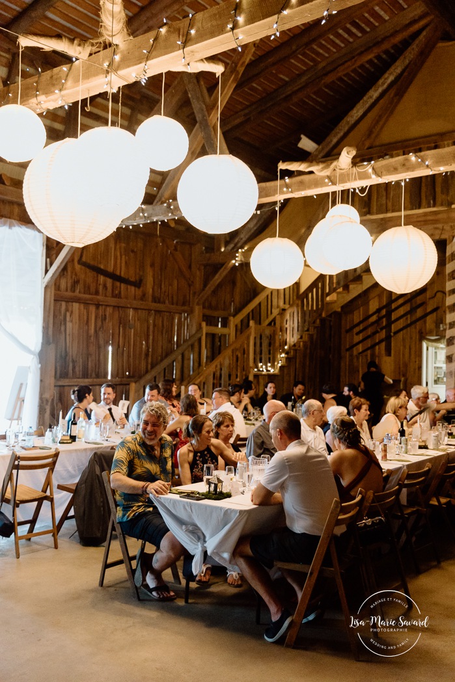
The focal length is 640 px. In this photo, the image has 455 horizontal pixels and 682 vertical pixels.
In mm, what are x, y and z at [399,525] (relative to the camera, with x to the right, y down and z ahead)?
(1425, 1531, 5340)

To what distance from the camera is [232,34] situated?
4266 millimetres

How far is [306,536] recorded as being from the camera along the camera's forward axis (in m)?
3.65

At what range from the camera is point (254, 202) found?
439cm

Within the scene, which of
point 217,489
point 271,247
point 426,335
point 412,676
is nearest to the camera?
point 412,676

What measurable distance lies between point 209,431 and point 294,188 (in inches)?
152

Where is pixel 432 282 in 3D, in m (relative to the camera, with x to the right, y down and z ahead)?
(4.11, -1.18, 12.91)

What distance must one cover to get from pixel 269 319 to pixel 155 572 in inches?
346

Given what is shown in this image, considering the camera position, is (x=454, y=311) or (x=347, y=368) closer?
(x=454, y=311)

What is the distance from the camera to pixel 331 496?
3697 mm

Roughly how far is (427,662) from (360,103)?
31.1 feet

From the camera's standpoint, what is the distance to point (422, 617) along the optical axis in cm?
407

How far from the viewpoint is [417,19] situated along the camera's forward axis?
31.7 feet

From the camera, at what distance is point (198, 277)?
12156 mm

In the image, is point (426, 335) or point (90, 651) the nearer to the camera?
point (90, 651)

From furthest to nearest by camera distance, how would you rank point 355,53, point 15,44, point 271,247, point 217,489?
1. point 355,53
2. point 15,44
3. point 271,247
4. point 217,489

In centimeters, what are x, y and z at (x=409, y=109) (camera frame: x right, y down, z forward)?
(306, -390, 1086)

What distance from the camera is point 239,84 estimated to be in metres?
10.2

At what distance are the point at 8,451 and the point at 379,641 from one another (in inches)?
135

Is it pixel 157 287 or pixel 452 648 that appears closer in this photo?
pixel 452 648

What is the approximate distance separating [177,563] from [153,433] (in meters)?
1.41

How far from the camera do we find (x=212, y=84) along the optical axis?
32.6 feet

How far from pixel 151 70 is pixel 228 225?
145 cm
